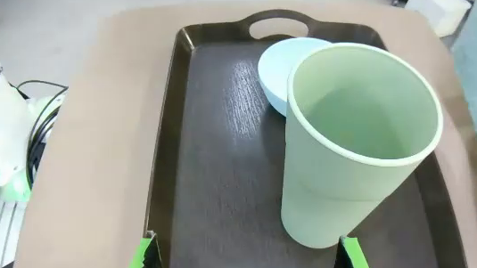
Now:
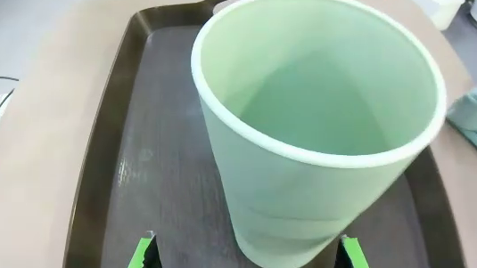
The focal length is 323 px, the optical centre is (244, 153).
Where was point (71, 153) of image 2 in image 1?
[133, 154]
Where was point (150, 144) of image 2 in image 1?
[206, 147]
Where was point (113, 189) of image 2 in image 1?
[177, 185]
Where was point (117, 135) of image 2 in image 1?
[176, 140]
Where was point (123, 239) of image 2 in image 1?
[189, 226]
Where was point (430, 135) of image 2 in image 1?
[431, 148]
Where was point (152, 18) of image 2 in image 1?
[194, 34]
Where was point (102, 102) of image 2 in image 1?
[162, 111]
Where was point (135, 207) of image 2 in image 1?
[197, 200]
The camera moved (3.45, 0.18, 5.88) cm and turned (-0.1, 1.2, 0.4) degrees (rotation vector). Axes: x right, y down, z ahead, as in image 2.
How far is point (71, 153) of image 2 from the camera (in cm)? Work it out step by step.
Match in image 1: (133, 154)
Lens distortion: too large to triangulate
Estimated depth ~ 27.3 cm
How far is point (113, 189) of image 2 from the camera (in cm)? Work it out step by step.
Match in image 1: (177, 185)
Lens distortion: too large to triangulate
Estimated depth ~ 24.7 cm
